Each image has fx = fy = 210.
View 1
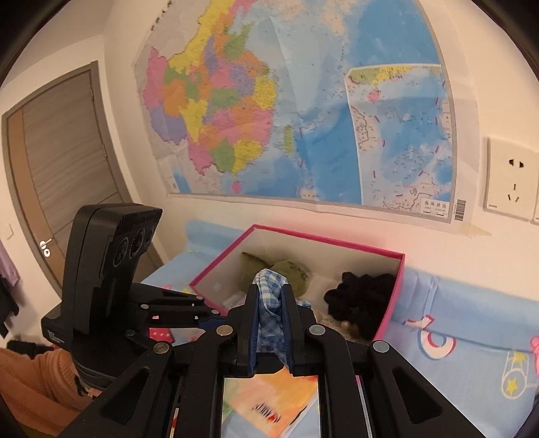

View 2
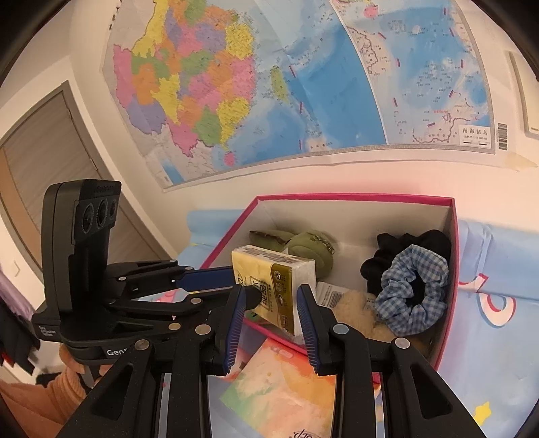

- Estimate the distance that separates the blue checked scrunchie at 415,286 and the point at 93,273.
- Approx. 26.0 cm.
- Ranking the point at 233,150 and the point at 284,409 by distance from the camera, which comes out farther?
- The point at 233,150.
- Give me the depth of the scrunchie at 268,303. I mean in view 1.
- Approx. 11.2 cm.
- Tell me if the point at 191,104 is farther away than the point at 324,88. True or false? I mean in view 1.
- True.
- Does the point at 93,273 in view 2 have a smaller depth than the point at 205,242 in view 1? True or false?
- True.
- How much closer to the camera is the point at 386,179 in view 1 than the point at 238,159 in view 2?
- 12.1 cm.
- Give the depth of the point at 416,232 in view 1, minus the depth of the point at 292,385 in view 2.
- 9.1 cm.
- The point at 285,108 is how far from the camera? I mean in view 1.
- Approx. 26.3 cm.
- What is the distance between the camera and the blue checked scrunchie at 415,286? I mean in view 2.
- Approx. 15.3 cm.
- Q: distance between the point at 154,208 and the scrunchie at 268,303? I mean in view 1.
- Approx. 10.4 cm.
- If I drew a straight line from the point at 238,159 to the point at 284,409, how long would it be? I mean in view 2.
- Approx. 36.4 cm.
